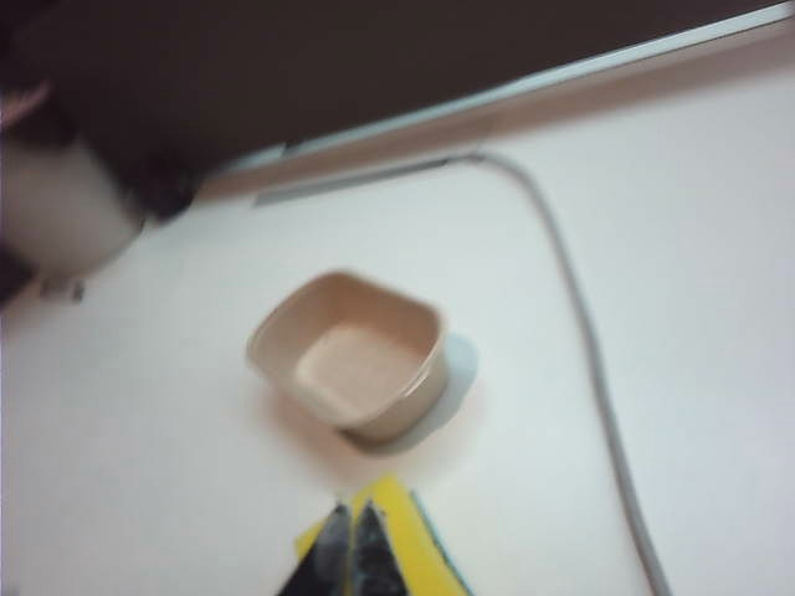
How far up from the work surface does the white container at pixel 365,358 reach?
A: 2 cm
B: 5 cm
B

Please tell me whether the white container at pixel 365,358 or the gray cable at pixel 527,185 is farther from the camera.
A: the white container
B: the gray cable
B

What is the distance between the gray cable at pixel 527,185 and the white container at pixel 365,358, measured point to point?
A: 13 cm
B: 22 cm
B

